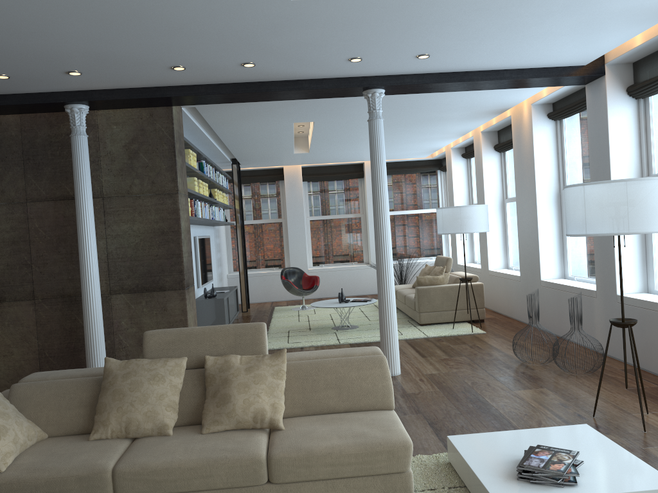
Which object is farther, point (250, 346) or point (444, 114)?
point (444, 114)

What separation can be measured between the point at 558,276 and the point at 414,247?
5.80 metres

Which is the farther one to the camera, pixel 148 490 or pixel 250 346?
pixel 250 346

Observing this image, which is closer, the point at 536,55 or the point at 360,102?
the point at 536,55

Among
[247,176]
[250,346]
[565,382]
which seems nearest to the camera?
[250,346]

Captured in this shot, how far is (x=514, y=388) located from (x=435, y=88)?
9.94 ft

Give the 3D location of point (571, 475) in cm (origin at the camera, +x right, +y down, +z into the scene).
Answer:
(119, 112, 279)

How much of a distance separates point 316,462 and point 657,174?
4.57 meters

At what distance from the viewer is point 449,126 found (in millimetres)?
8812

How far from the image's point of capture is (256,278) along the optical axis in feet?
41.8

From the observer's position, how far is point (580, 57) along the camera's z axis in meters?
5.40

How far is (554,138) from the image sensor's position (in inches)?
296

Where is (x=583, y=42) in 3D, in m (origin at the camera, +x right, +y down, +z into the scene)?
(2.21, -1.77, 4.94)

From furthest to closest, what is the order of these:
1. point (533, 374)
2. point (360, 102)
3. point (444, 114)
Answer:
point (444, 114), point (360, 102), point (533, 374)

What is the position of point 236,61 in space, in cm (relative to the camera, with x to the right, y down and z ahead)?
(-78, -157, 483)

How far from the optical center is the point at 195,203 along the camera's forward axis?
23.8 ft

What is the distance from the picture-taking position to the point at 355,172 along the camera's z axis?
13.0 m

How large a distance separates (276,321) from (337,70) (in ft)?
17.6

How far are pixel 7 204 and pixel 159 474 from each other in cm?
409

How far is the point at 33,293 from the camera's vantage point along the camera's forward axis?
19.2ft

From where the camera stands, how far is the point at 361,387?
354 cm

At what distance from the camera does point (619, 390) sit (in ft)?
15.8

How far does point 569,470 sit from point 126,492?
88.2 inches
